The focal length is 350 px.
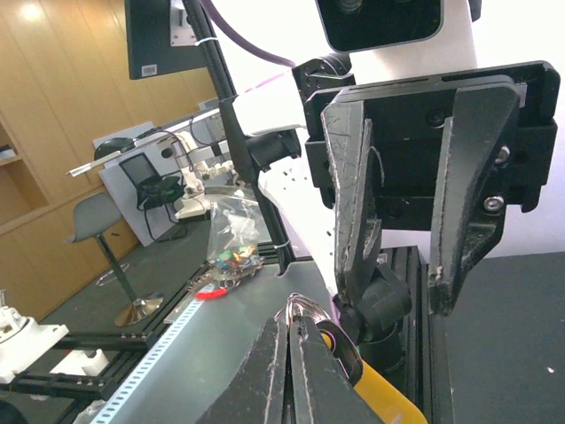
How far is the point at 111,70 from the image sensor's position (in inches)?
139.87

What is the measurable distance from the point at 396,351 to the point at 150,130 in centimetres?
61.9

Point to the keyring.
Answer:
[306, 308]

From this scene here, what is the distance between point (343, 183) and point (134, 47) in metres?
0.70

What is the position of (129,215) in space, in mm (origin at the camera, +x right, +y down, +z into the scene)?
(-1630, 42, 3681)

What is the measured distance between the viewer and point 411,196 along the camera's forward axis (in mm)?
160

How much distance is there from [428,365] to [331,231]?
0.742ft

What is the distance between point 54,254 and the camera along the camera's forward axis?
3.09 metres

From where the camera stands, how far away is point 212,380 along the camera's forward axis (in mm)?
559

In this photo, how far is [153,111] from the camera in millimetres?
3881

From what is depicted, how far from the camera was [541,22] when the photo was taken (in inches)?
20.11

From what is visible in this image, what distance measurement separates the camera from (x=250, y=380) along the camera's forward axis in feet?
0.21

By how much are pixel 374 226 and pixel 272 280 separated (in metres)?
0.66

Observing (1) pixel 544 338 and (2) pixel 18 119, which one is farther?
(2) pixel 18 119

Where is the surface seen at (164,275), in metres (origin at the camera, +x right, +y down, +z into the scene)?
(-1.007, 0.541, 2.947)

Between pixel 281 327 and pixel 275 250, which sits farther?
pixel 275 250

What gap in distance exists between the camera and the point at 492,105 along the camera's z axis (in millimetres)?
115

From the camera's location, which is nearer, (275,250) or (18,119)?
(275,250)
